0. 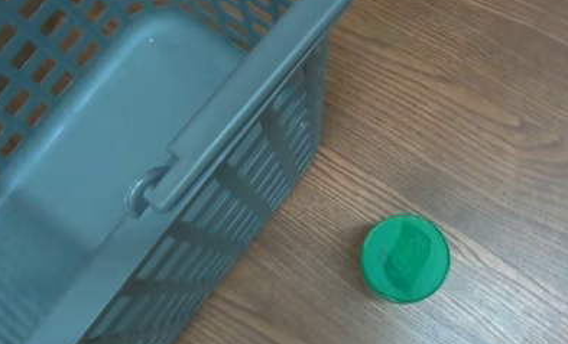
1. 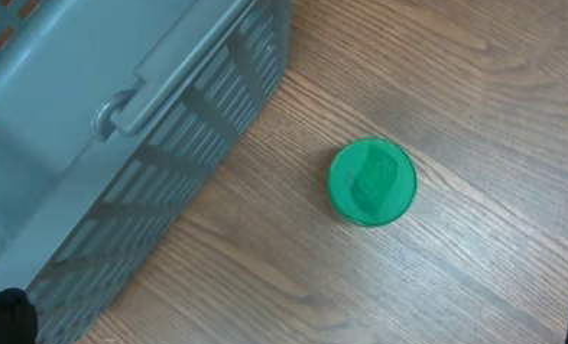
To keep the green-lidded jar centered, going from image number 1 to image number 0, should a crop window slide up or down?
Down.

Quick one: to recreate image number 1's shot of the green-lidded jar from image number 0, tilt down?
Yes.

